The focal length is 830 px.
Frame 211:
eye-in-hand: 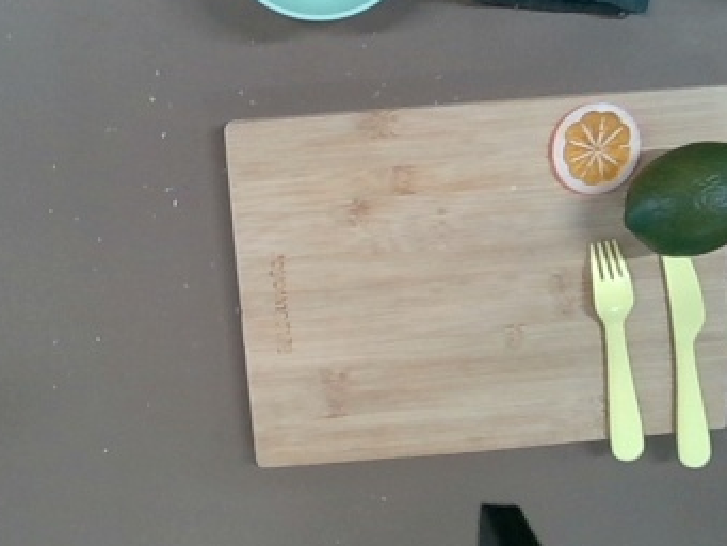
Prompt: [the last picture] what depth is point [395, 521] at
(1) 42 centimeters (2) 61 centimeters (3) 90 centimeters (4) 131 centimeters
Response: (2) 61 centimeters

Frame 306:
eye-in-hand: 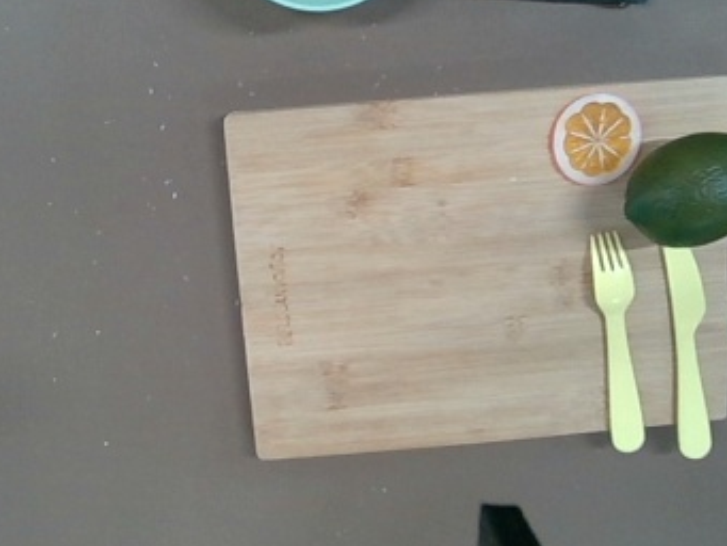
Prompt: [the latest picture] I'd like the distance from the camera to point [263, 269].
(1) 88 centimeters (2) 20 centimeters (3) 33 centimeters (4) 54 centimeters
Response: (4) 54 centimeters

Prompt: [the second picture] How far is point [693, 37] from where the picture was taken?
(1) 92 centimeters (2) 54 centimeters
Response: (2) 54 centimeters

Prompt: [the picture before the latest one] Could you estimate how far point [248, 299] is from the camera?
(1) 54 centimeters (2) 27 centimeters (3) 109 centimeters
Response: (1) 54 centimeters

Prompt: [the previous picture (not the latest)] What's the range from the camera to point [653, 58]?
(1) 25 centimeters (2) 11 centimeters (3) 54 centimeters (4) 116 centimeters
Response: (3) 54 centimeters

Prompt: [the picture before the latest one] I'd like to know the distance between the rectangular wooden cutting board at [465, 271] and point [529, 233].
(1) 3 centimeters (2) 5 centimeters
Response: (2) 5 centimeters

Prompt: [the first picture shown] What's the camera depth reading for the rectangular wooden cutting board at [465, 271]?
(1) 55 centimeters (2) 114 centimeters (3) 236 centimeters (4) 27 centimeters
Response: (1) 55 centimeters

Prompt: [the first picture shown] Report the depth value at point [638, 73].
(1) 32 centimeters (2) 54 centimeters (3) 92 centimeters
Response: (2) 54 centimeters

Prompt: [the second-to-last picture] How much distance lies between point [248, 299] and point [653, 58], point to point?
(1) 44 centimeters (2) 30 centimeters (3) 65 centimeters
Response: (2) 30 centimeters

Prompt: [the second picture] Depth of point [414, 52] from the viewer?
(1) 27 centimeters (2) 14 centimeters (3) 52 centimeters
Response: (3) 52 centimeters

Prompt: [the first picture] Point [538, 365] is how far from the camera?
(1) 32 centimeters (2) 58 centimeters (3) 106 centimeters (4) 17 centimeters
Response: (2) 58 centimeters

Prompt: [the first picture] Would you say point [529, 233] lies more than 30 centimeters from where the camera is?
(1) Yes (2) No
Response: (1) Yes

